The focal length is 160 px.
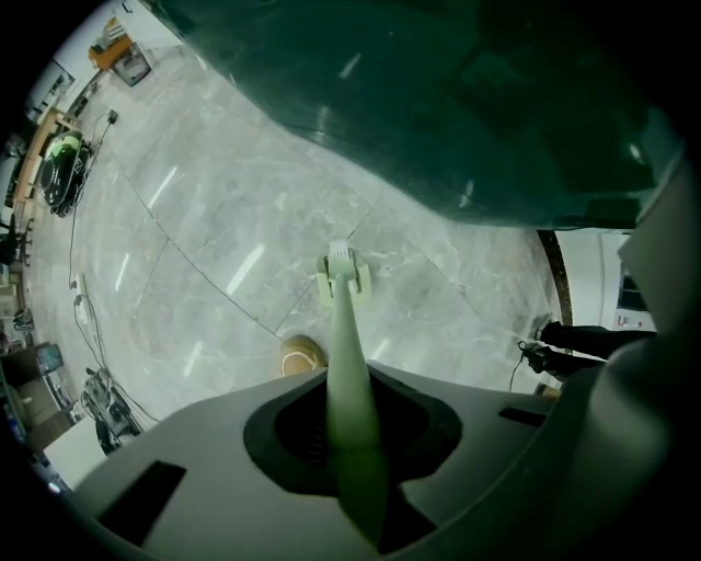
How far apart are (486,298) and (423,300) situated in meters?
0.275

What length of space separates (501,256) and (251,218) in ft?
2.631

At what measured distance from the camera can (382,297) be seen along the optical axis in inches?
16.32

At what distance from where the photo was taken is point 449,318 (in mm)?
455

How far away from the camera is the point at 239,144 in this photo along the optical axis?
325 mm

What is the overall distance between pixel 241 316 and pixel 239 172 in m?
0.369

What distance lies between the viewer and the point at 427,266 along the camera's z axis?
428 mm

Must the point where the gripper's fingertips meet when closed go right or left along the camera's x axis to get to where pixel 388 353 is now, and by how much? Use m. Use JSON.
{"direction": "right", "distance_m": 0.095}

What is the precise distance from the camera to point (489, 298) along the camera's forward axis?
0.482m

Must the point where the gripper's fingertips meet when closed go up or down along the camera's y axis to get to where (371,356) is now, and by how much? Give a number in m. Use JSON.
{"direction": "down", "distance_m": 0.153}

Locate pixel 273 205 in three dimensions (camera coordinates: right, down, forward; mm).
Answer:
(-186, -181, 357)

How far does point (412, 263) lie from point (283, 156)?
43.9cm

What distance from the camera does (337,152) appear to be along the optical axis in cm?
35.7

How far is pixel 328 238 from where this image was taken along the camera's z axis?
383 millimetres

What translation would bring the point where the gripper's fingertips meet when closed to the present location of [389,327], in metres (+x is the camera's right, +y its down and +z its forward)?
(0.094, 0.070, 0.315)

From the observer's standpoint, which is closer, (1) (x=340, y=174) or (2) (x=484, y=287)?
(1) (x=340, y=174)

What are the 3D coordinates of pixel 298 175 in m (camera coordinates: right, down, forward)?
(-0.129, -0.259, 0.360)

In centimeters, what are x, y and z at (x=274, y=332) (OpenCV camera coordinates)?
(-19.0, 13.0, 38.2)

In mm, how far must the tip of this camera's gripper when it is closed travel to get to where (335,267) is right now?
226

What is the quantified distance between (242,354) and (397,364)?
16.81 inches

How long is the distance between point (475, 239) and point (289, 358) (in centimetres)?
63.5

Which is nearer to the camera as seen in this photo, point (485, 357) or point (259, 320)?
point (259, 320)

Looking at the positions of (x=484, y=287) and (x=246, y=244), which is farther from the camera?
(x=484, y=287)

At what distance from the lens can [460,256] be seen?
1.462 ft

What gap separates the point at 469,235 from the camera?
1.466 feet
